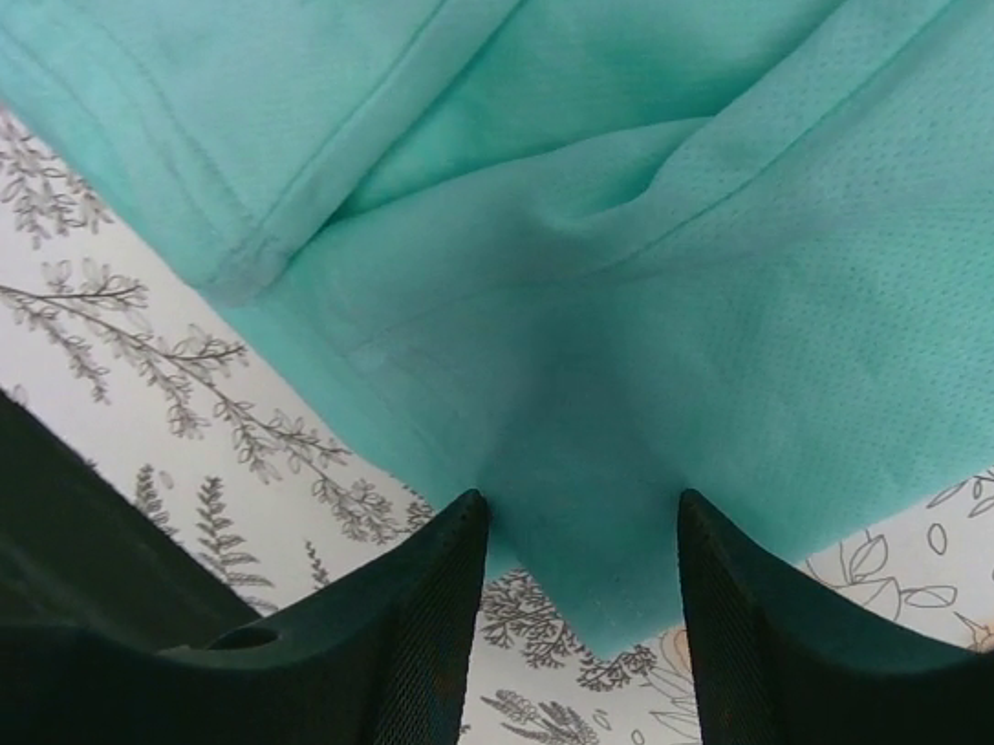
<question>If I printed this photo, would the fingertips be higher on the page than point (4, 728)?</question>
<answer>Yes.</answer>
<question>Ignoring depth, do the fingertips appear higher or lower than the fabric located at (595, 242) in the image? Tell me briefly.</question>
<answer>In the image, the fingertips appear lower than the fabric located at (595, 242).</answer>
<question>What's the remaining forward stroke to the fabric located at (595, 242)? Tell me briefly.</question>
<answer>To be level with the fabric located at (595, 242), the gripper must still advance 1.5 cm.</answer>
